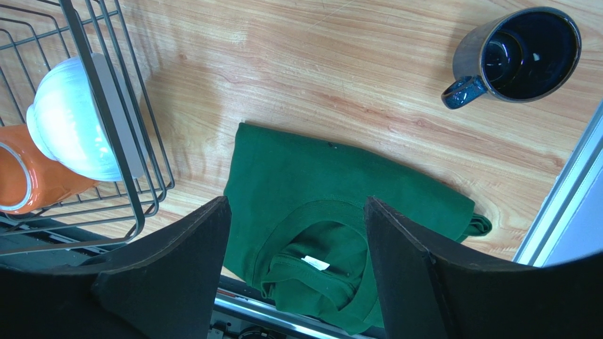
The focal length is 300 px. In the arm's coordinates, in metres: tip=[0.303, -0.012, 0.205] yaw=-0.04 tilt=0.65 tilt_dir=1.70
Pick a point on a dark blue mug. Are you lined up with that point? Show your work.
Dark blue mug: at (520, 53)
Where the gripper would land, going straight down: (319, 145)
Offset right in the picture ≈ 0.176 m
Offset up in the picture ≈ 0.086 m
Picture right, in the arm's axes = (cos(yaw), sin(yaw)) = (cos(-0.04), sin(-0.04)) = (0.999, -0.040)
Picture up, in the arm's axes = (-sin(yaw), cos(yaw)) = (0.040, 0.999)
Move = offset right × picture right + offset up × picture up = 0.176 × (0.999, -0.040) + 0.086 × (0.040, 0.999) = (0.179, 0.079) m
Target = tip + move = (0.303, -0.012) + (0.179, 0.079) = (0.482, 0.067) m
Length of the move = √(0.179² + 0.079²) = 0.196 m
Lined up (within 0.02 m)? 0.196 ≥ 0.02, so no
